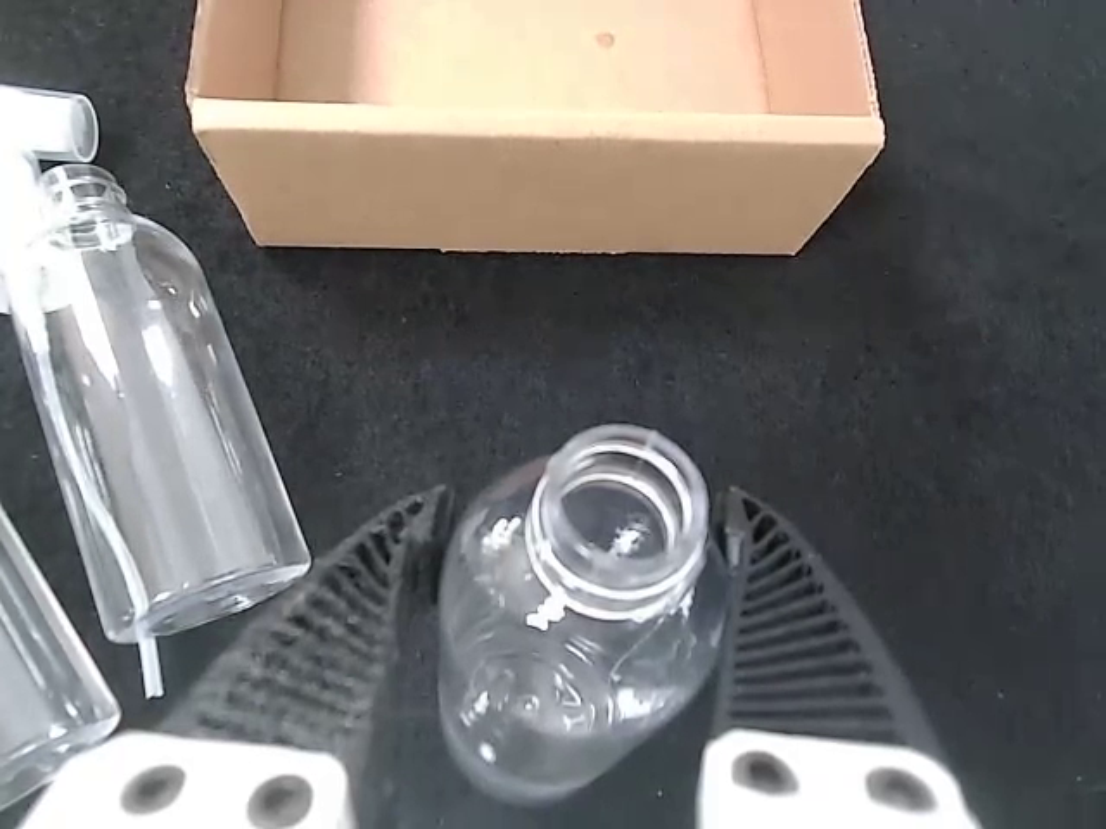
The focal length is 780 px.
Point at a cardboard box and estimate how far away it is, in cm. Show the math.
Position in the image: (517, 166)
Edge pixels: (192, 127), (883, 127)
Apparent size = 883 - 192 = 691 px
Actual size: about 15.0 cm
Depth = focal length * actual size / apparent size = 780 * 15.0 / 691 = 16.9 cm
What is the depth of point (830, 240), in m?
0.229
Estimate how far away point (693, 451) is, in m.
0.208
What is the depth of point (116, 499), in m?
0.165
